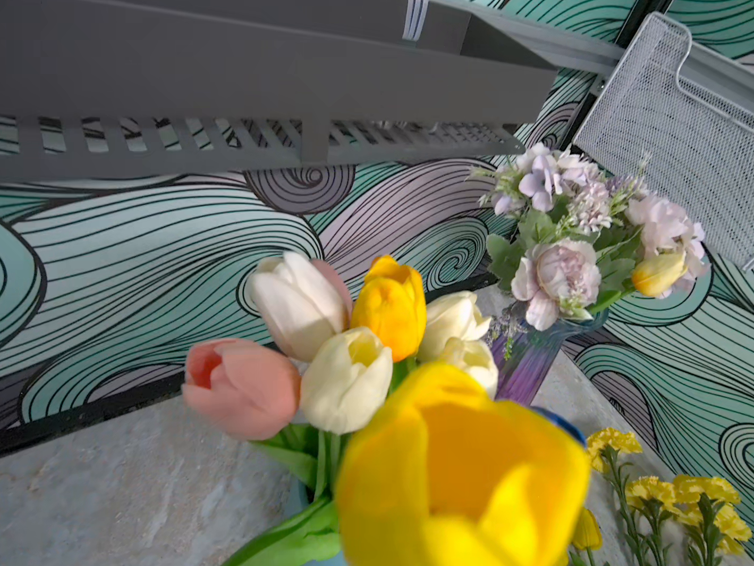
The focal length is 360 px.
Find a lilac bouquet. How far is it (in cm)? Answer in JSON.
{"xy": [607, 242], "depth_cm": 37.5}
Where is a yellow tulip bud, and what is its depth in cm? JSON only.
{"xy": [656, 273], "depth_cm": 33.2}
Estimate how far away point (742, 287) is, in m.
0.490
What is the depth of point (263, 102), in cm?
16.3
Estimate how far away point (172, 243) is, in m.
0.354
